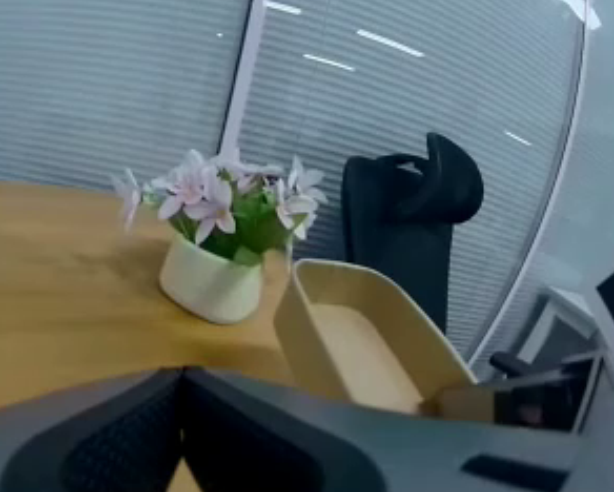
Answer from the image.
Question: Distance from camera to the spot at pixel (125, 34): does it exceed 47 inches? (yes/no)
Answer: no

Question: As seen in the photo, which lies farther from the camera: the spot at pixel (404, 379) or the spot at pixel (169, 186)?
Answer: spot at pixel (169, 186)

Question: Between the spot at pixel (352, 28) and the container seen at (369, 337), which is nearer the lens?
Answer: container seen at (369, 337)

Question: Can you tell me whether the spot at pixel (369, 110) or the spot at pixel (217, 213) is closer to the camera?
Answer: spot at pixel (217, 213)

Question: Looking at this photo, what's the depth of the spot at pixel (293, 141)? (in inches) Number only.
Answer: 28.7

